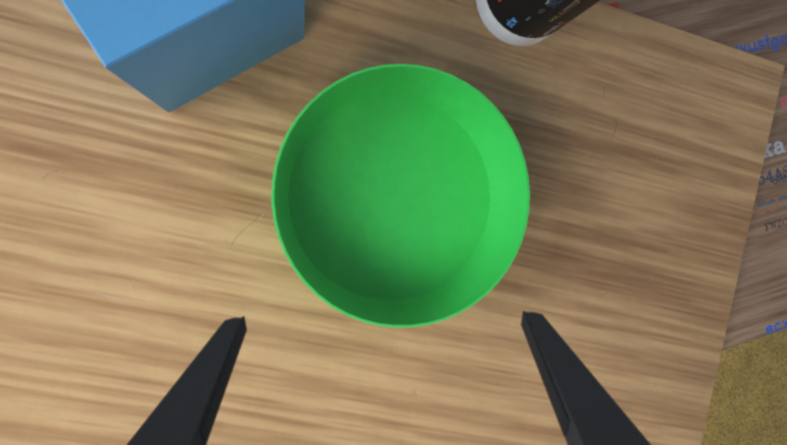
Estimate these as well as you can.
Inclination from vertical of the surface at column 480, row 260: 15 degrees
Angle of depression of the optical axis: 79 degrees
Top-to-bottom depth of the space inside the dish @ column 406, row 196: 4.0 cm
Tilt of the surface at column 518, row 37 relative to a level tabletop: 89 degrees
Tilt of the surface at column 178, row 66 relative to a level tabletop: 90 degrees
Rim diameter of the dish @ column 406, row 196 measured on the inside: 13.5 cm
